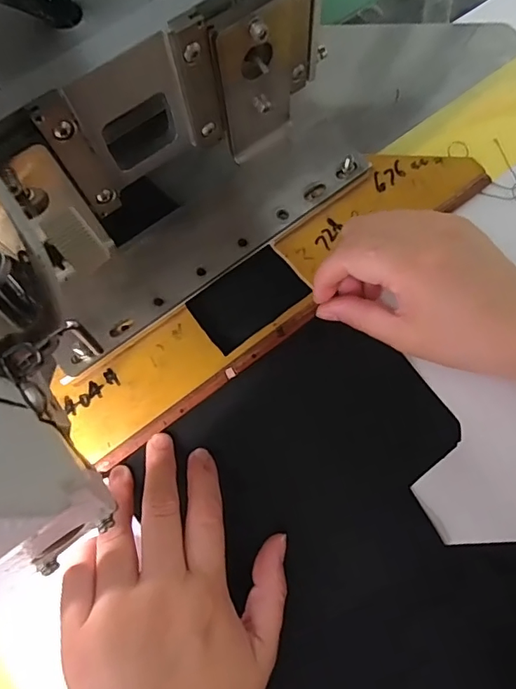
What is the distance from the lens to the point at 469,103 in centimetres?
31.7

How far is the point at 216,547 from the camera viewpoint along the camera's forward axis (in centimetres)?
22.6

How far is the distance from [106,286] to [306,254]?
120mm

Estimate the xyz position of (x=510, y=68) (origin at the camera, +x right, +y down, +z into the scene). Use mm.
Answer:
(174, -190, 326)

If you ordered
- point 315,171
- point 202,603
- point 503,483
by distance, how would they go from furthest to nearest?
point 315,171
point 503,483
point 202,603

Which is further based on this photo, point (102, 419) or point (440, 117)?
point (440, 117)

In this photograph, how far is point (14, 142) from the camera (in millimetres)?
206

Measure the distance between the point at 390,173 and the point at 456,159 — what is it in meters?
0.04

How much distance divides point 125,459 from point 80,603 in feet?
0.26

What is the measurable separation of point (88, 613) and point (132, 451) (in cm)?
8.5

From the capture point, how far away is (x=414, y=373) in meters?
0.28

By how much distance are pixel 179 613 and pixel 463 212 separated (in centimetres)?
27.8

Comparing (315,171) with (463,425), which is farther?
(315,171)

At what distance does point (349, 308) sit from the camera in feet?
0.89

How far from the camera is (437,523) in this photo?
257 mm

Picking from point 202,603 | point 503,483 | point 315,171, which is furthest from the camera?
point 315,171

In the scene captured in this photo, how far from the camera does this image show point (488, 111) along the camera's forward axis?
31.8 cm

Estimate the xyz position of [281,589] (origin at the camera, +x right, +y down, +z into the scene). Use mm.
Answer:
(12, 122, 240)

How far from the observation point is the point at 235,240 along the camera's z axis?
292 millimetres

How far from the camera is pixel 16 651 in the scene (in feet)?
0.84

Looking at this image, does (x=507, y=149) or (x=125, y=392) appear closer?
(x=125, y=392)

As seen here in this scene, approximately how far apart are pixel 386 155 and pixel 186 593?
27.6cm

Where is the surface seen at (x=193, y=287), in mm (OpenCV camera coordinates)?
(-38, -34, 284)
